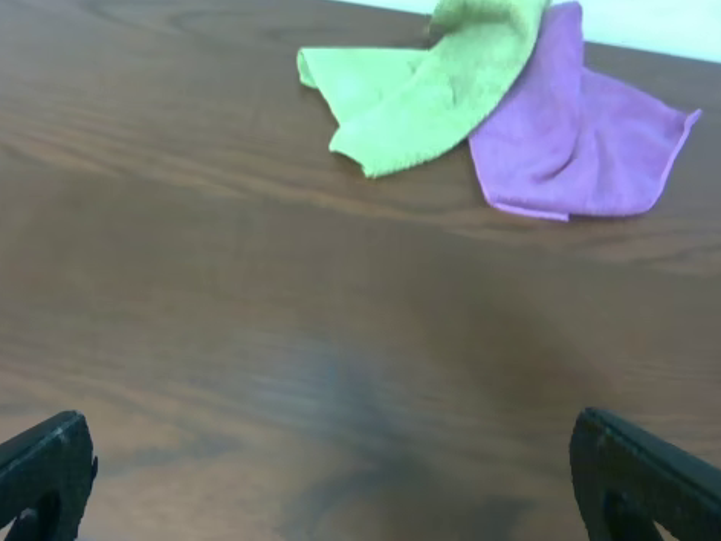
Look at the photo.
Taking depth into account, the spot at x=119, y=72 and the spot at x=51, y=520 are 46 cm apart.
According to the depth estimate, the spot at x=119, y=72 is 44 cm from the camera.
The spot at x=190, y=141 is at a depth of 40 cm.
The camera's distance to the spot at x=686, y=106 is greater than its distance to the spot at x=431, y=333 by 21 cm.
